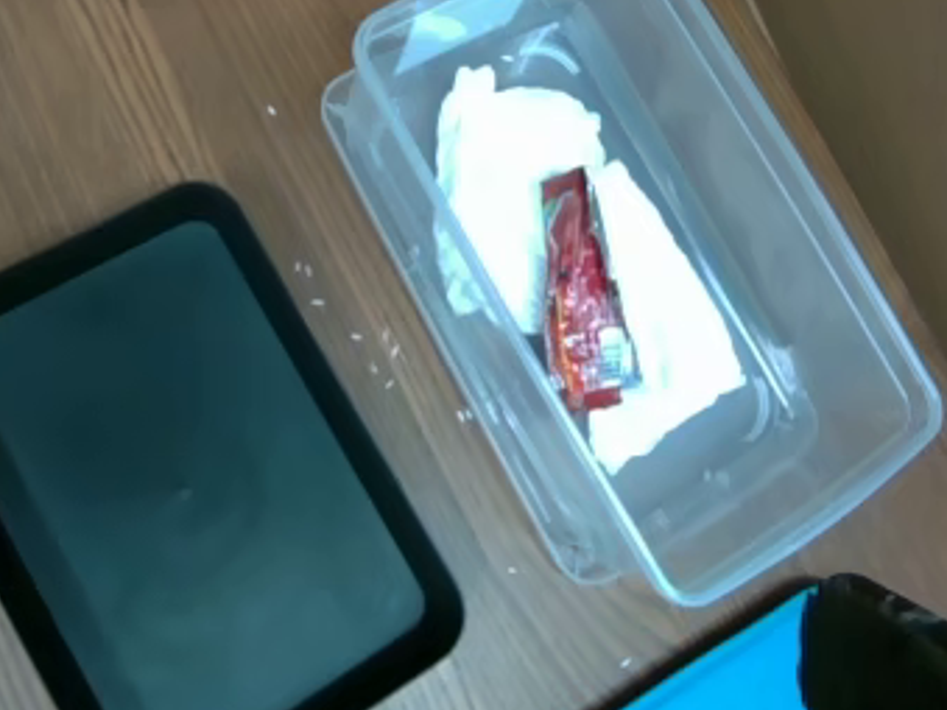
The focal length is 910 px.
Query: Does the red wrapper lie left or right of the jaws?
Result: Right.
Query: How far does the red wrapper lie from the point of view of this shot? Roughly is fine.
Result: Around 498 millimetres.
